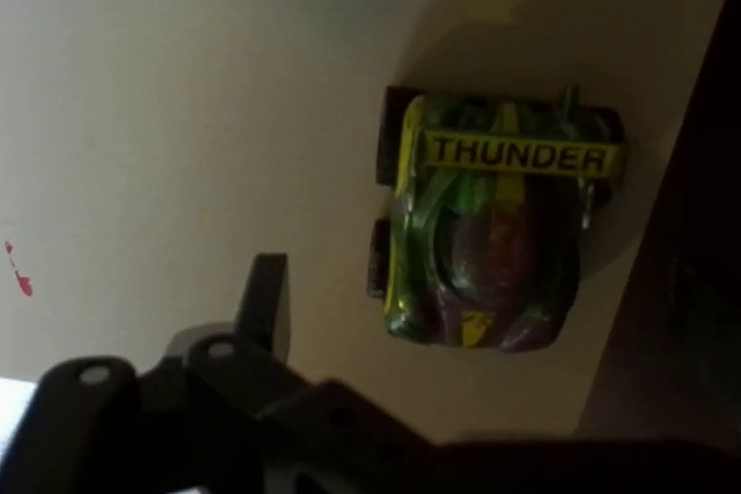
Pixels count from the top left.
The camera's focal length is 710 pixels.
Confirm or deny: the toy car at [496, 166] is wider than 3cm. Format: JSON
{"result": true}
What distance is the toy car at [496, 166] from the camera at? (in centimeters) Format: JSON
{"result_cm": 18.0}
